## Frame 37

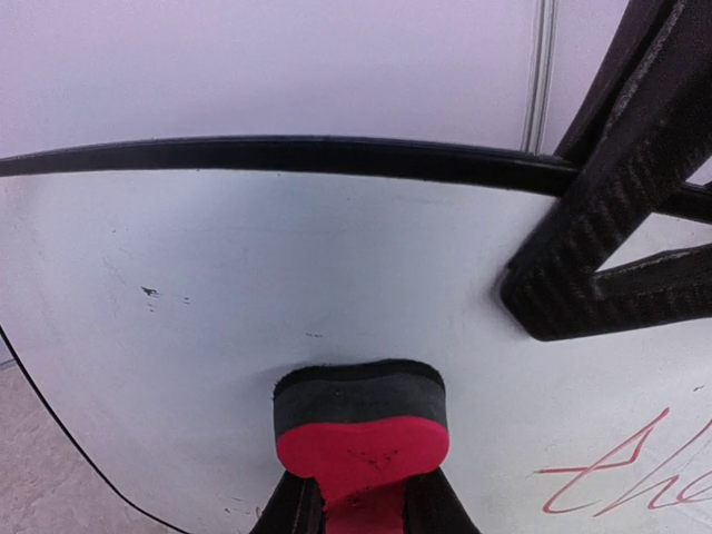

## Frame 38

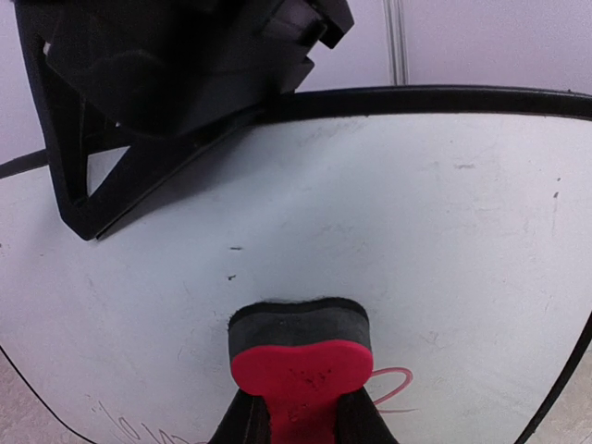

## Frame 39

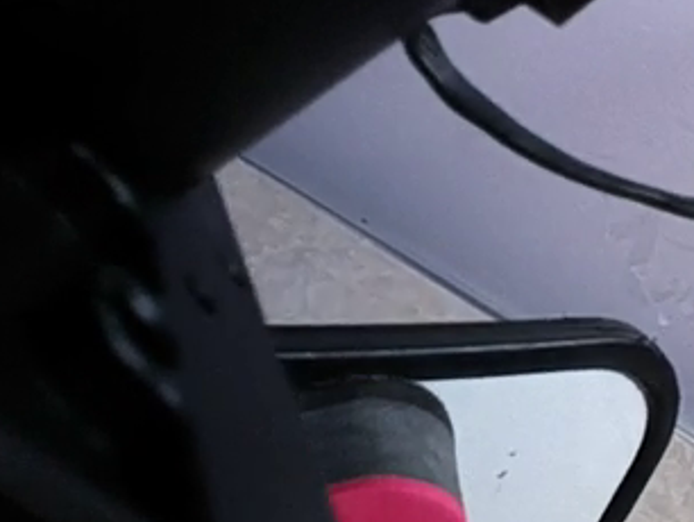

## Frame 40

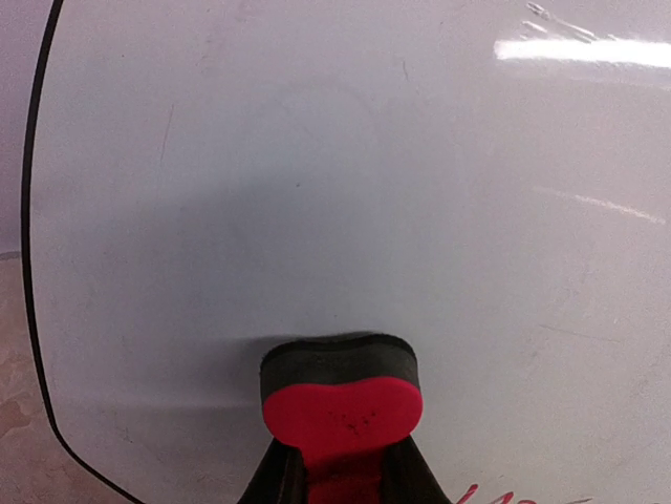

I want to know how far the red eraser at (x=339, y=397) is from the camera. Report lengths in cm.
7.2 cm

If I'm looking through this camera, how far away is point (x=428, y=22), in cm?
6.4 cm

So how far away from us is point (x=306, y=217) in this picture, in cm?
8.0 cm

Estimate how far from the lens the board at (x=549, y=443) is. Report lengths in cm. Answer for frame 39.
11.0 cm

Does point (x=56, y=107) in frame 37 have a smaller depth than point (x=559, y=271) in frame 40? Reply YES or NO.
NO

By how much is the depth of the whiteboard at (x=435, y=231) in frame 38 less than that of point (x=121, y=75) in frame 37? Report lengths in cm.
26.0 cm

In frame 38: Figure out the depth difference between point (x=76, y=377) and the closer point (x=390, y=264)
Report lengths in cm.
9.3 cm

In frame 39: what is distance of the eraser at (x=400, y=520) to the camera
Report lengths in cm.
7.5 cm

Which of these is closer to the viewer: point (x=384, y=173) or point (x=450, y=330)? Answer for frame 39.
point (x=450, y=330)

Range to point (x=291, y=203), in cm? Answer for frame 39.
68.3 cm

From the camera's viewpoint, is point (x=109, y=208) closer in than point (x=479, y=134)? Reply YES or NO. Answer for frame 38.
NO

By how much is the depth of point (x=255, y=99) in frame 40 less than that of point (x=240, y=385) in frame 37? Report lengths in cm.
2.8 cm

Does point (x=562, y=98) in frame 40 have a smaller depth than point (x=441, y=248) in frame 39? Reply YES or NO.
YES

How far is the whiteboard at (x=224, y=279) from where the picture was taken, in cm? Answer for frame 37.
8.3 cm

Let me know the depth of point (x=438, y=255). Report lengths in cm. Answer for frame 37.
7.0 cm

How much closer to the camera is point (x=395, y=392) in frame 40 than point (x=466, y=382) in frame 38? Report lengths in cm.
2.1 cm

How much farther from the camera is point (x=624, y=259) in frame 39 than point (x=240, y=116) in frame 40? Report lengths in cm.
55.3 cm

